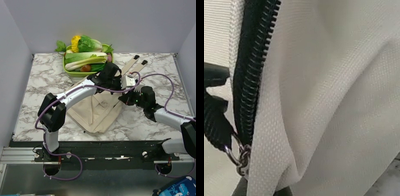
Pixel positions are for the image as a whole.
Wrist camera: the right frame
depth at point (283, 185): 10.8 centimeters
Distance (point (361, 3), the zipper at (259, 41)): 6.2 centimeters
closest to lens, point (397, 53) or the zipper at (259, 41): The zipper at (259, 41)
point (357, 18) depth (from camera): 13.9 centimeters
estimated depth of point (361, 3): 14.3 centimeters
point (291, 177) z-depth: 10.8 centimeters
